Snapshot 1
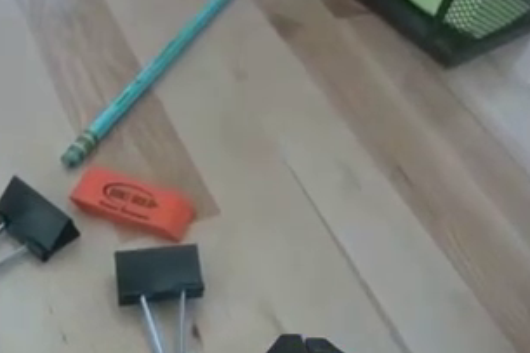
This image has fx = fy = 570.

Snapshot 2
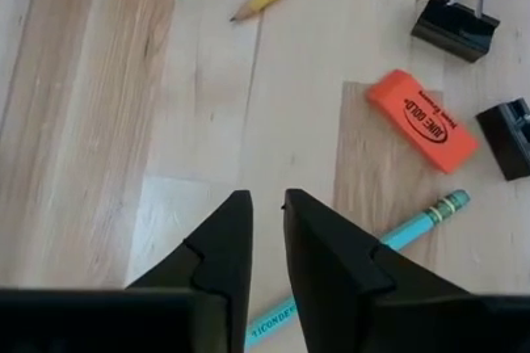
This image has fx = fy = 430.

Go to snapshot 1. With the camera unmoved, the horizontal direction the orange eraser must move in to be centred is right.
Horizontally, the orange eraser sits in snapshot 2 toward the right.
